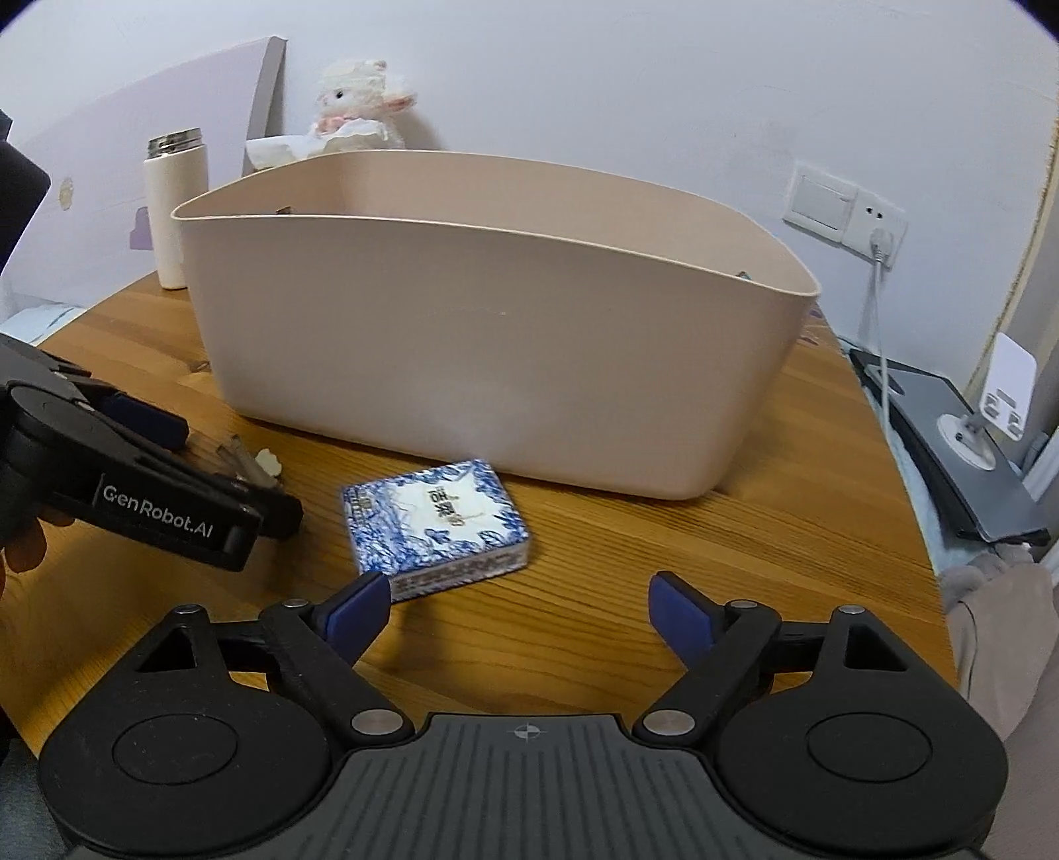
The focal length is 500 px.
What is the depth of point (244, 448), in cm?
21.6
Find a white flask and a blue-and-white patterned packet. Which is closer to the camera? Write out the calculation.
White flask: at (170, 201), depth ≈ 31.3 cm
Blue-and-white patterned packet: at (434, 516), depth ≈ 18.4 cm
Comparison: 18.4 < 31.3
Closer: blue-and-white patterned packet
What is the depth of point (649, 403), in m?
0.185
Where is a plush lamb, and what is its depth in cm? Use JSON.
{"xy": [361, 100], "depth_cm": 48.4}
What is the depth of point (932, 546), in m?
0.355
